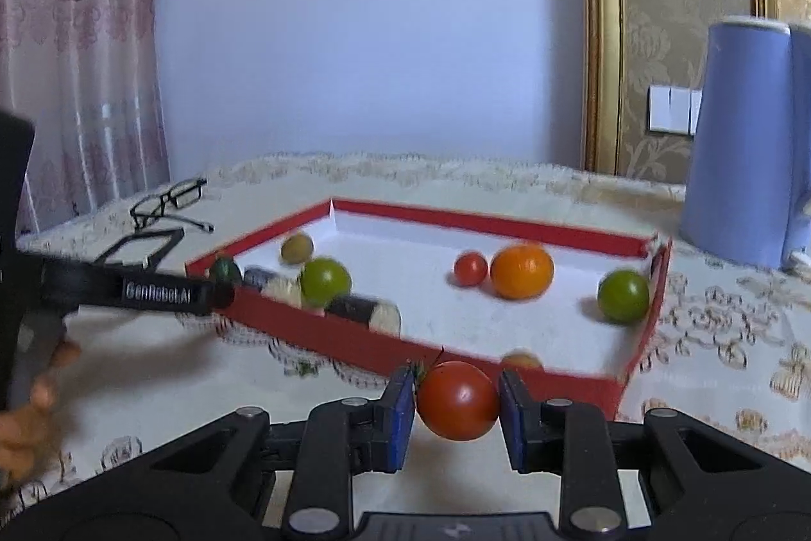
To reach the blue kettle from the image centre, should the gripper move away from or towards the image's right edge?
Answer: towards
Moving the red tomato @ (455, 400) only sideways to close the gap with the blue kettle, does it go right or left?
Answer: right
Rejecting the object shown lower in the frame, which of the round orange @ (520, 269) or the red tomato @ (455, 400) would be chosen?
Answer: the round orange
